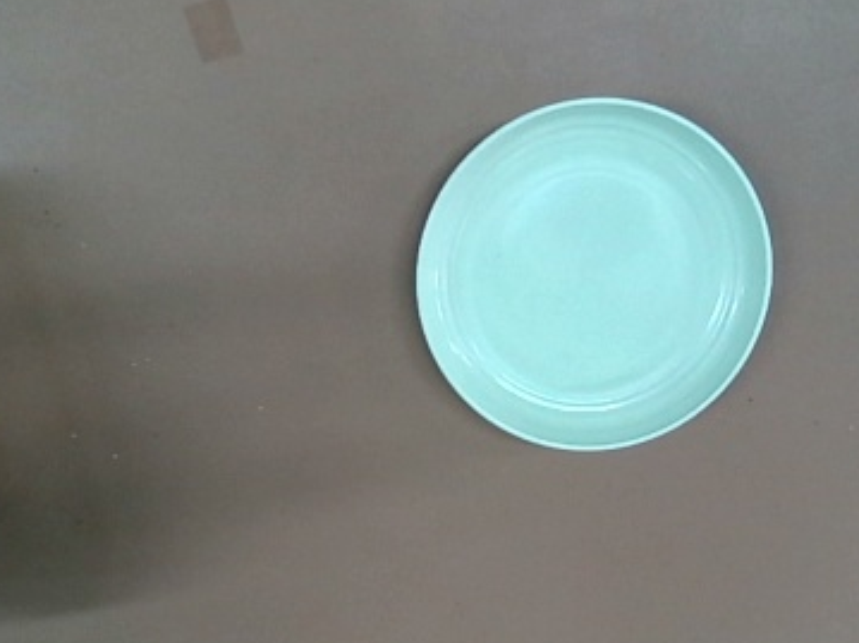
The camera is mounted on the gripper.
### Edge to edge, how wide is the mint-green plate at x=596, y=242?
around 7.9in

